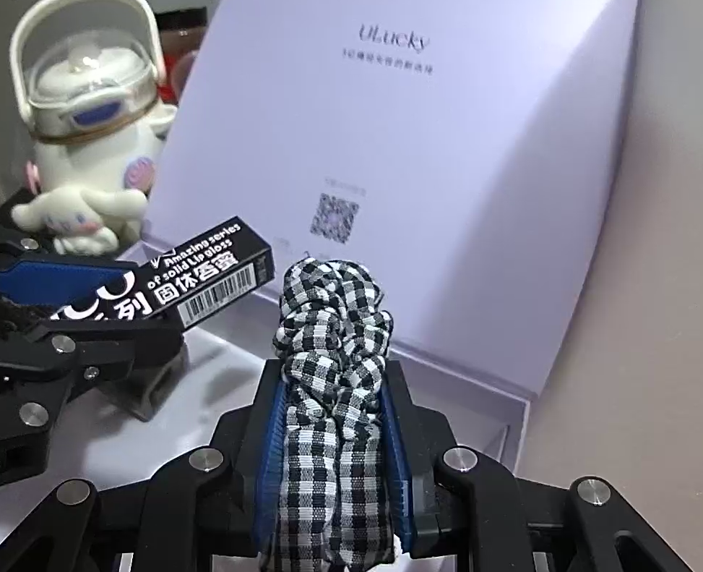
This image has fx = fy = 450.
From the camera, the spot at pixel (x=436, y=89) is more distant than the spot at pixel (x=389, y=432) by eighty-eight millimetres.
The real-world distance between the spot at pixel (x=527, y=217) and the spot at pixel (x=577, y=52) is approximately eighty millimetres.
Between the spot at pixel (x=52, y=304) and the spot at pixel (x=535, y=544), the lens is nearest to the spot at pixel (x=535, y=544).
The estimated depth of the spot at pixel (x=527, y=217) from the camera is one hundred seventy-two millimetres.
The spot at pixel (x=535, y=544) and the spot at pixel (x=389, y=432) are thirty-nine millimetres apart.
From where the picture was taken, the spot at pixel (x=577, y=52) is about one hundred fifty-nine millimetres away.
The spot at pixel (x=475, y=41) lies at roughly one hundred seventy-three millimetres from the camera.
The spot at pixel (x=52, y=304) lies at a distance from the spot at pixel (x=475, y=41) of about two hundred six millimetres.
